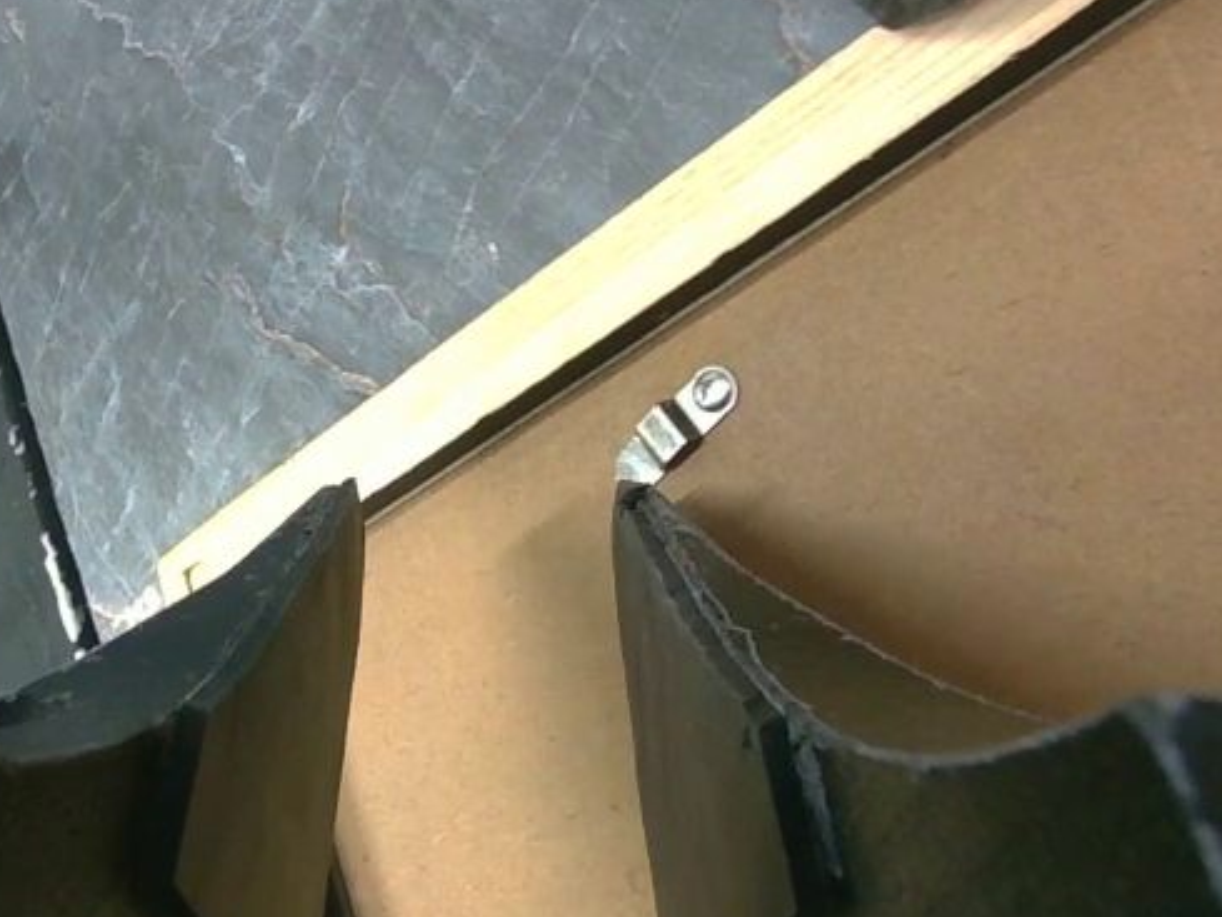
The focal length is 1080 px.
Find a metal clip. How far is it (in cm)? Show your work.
Location: (690, 413)
Edge pixels: (623, 479), (729, 373)
Apparent size = sqrt((729 - 623)**2 + (479 - 373)**2) = 150 px
True size ~ 2.2 cm
Depth = focal length * true size / apparent size = 1080 * 2.2 / 150 = 15.8 cm
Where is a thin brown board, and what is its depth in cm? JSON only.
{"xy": [1138, 443], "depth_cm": 12.1}
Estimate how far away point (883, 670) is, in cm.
8.4
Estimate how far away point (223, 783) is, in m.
0.070
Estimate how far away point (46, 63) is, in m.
0.300
